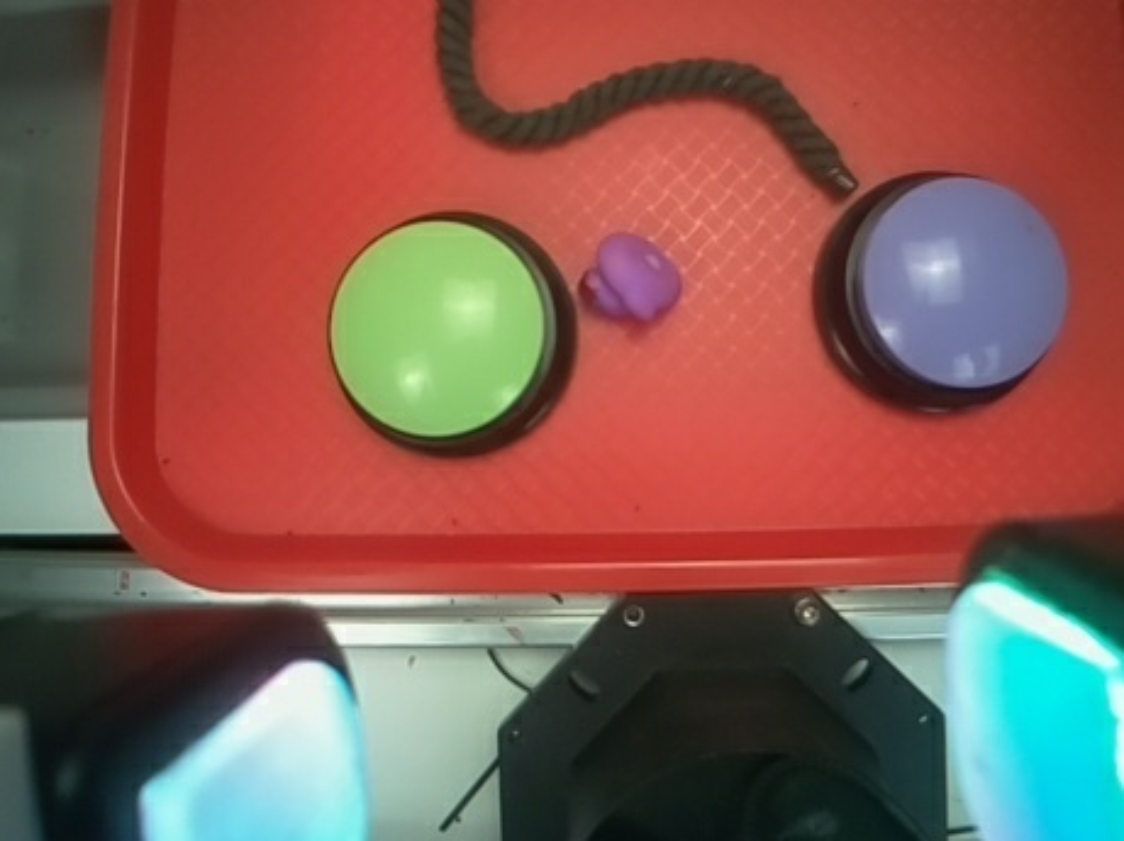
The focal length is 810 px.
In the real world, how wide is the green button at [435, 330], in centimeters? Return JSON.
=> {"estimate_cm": 7.4}
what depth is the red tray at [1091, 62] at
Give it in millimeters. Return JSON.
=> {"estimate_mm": 313}
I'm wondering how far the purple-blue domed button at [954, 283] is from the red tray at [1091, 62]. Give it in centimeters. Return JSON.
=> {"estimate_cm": 13.0}
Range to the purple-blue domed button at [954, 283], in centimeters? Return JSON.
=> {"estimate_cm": 26.5}
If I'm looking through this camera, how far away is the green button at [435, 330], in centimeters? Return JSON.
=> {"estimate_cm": 26.5}
